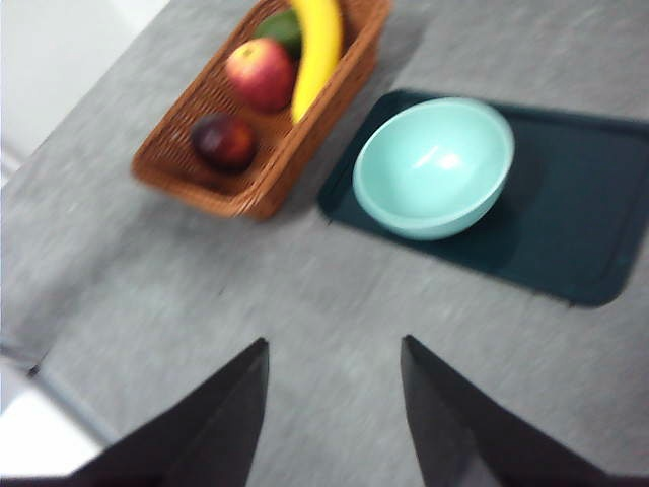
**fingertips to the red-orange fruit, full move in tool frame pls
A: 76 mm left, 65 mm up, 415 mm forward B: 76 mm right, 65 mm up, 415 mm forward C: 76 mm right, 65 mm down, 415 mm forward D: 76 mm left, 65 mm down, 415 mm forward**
A

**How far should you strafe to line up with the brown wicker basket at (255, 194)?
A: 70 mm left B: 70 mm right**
A

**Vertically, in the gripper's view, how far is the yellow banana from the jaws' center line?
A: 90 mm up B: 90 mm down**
A

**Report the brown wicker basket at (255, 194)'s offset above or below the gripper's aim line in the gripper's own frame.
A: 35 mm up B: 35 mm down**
B

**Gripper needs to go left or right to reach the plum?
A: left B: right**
A

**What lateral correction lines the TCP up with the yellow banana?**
16 mm left

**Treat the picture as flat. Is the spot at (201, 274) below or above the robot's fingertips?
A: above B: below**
A

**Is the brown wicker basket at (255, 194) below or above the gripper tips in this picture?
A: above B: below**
A

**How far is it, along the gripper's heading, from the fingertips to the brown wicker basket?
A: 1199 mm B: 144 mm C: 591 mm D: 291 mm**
D

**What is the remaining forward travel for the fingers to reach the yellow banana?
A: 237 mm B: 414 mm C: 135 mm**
B

